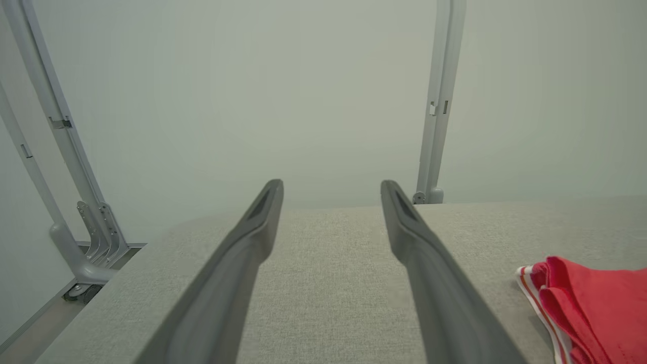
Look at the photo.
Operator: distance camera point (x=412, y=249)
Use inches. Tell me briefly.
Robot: Point (x=412, y=249) appears at a camera distance of 3.0 in.
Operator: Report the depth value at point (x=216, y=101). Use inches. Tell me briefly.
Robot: Looking through the camera, point (x=216, y=101) is about 25.1 in away.
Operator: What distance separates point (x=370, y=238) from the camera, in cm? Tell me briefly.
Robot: Point (x=370, y=238) has a depth from the camera of 34.8 cm.
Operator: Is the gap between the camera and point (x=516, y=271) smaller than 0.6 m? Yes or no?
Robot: yes
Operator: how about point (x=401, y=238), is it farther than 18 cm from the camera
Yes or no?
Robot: no
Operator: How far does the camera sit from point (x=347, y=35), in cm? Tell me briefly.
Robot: The estimated depth of point (x=347, y=35) from the camera is 57.8 cm.
